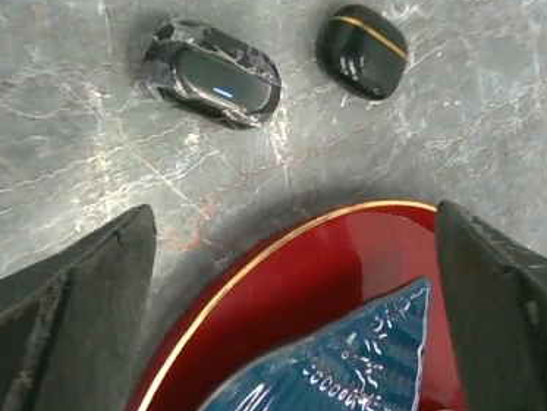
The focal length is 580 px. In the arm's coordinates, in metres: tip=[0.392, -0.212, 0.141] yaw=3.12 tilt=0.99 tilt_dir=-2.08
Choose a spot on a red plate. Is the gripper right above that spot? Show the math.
Red plate: pixel (338, 262)
Going straight down, the gripper lands at: (129, 178)
Gap right in the picture ≈ 0.117 m
Gap up in the picture ≈ -0.054 m
Picture right, in the arm's axes = (cos(yaw), sin(yaw)) = (cos(3.12), sin(3.12)) = (-1.000, 0.022)
Picture up, in the arm's axes = (-sin(yaw), cos(yaw)) = (-0.022, -1.000)
Move = gap right × picture right + gap up × picture up = 0.117 × (-1.000, 0.022) + (-0.054) × (-0.022, -1.000) = (-0.116, 0.057) m
Target = tip + move = (0.392, -0.212) + (-0.116, 0.057) = (0.276, -0.155) m
Length of the move = √((-0.116)² + 0.057²) = 0.129 m
Lined up (within 0.02 m)? 0.129 ≥ 0.02, so no
